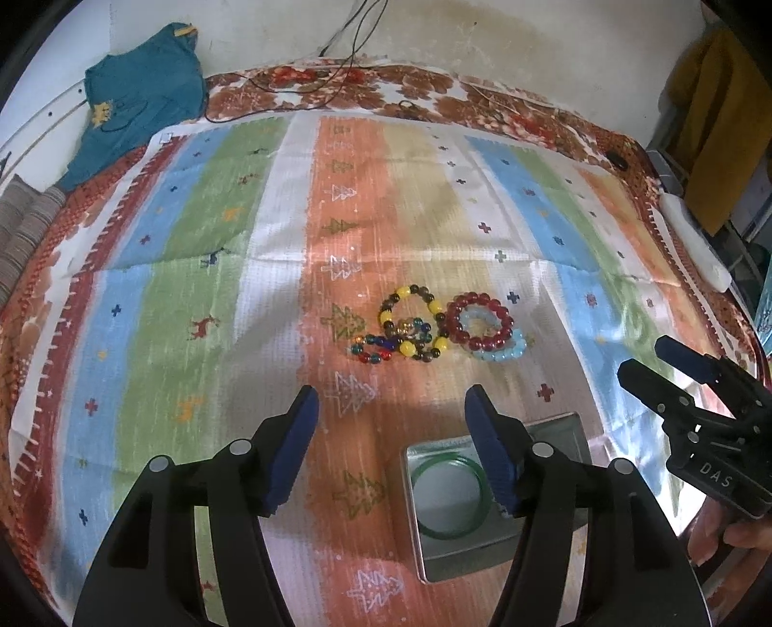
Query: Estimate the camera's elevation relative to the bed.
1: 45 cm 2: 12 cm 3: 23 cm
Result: 3
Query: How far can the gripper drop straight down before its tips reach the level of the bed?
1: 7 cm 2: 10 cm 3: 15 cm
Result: 2
